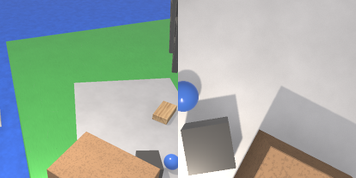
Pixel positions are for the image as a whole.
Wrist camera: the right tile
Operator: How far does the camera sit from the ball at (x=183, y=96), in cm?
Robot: 31.2 cm, roughly.
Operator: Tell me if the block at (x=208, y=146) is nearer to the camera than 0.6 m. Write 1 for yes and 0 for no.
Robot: 1
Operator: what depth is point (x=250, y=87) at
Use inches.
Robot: Its depth is about 13.7 in.
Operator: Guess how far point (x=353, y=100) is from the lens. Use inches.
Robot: It's 14.3 in away.
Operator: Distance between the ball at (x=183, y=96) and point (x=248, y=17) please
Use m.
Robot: Best guess: 0.100 m.
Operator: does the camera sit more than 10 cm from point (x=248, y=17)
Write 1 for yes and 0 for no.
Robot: 1
